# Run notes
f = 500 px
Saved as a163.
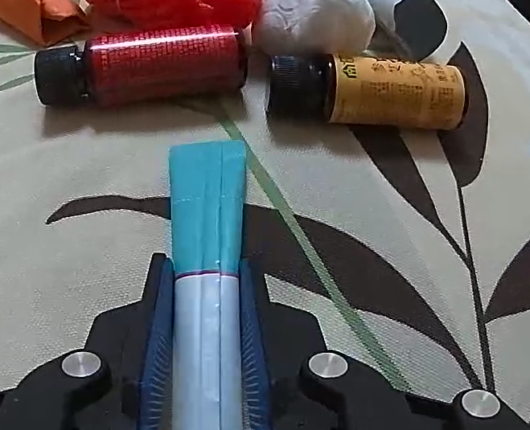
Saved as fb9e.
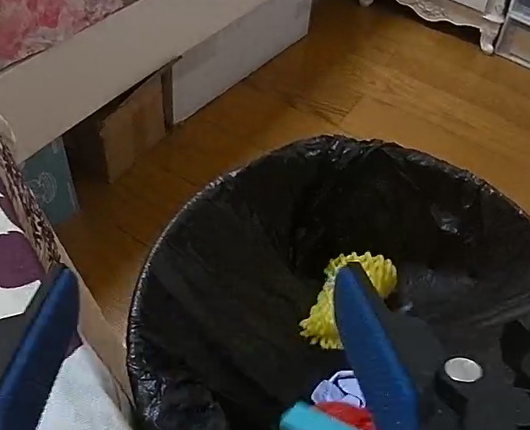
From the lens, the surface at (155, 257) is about 25.7 centimeters away.
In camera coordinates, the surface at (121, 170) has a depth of 104.2 centimeters.
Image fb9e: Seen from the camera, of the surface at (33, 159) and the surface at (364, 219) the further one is the surface at (33, 159).
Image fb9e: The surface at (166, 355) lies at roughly 23.8 centimeters from the camera.
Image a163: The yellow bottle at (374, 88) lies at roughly 15.4 centimeters from the camera.
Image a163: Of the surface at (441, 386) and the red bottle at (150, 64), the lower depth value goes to the surface at (441, 386).
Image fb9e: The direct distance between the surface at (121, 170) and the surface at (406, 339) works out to 101.1 centimeters.
